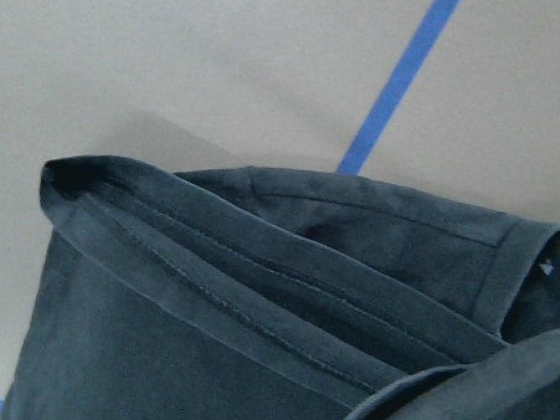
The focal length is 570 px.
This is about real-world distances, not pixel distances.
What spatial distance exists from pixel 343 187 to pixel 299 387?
10.4 centimetres

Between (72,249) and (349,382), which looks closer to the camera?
(349,382)

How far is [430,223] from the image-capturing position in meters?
0.265

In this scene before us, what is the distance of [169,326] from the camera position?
0.299 meters

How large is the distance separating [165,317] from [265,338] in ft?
0.179

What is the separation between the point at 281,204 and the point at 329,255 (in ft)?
0.110

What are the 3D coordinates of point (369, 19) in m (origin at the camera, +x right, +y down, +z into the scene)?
(0.040, -0.086, 0.262)

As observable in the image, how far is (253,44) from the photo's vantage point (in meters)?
0.272

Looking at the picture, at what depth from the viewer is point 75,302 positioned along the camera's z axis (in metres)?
0.308

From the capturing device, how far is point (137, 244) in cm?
28.4

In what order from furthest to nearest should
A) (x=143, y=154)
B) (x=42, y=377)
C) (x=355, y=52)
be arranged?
(x=42, y=377) > (x=143, y=154) > (x=355, y=52)

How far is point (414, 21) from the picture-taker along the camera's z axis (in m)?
0.259

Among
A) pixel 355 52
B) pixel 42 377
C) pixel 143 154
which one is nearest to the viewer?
pixel 355 52

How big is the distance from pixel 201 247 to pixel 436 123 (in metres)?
0.126

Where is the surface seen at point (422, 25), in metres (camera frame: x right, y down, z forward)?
(0.064, -0.082, 0.259)

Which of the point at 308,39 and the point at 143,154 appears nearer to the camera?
the point at 308,39

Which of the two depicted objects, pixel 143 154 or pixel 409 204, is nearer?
pixel 409 204

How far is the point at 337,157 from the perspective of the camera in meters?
0.274

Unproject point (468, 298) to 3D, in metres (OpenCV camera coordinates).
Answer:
(0.088, 0.042, 0.268)

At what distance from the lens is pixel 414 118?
0.871 feet

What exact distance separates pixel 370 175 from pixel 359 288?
54 millimetres

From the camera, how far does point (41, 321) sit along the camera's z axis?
0.314m

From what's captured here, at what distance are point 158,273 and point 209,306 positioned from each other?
0.030 metres
